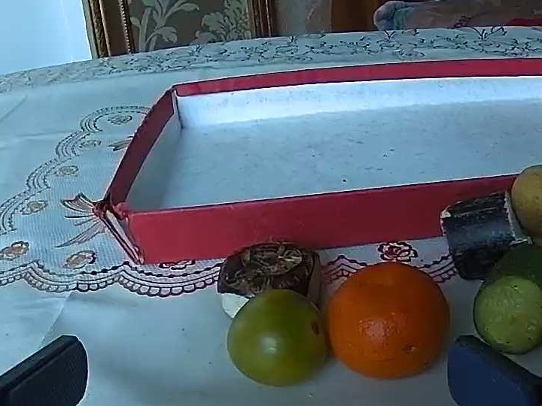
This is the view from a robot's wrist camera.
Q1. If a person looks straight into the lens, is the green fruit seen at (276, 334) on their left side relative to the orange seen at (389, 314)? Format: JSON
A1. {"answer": "no"}

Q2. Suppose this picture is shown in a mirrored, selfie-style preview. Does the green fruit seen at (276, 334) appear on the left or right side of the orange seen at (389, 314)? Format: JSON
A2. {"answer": "right"}

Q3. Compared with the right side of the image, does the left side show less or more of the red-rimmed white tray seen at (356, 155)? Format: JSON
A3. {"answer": "less"}

